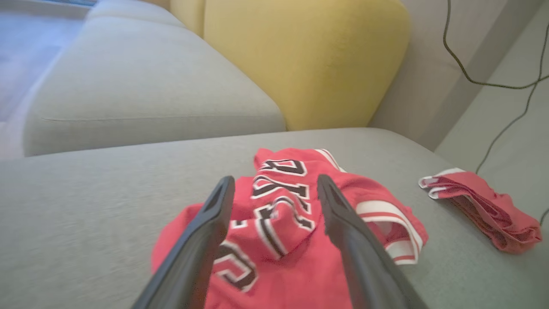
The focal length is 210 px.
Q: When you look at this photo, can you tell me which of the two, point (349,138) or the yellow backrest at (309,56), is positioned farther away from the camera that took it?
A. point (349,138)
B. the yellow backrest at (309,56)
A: B
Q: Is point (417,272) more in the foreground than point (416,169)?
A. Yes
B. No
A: A
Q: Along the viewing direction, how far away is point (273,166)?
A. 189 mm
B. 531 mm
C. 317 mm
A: A
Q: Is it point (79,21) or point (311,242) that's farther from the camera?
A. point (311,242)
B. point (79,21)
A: B
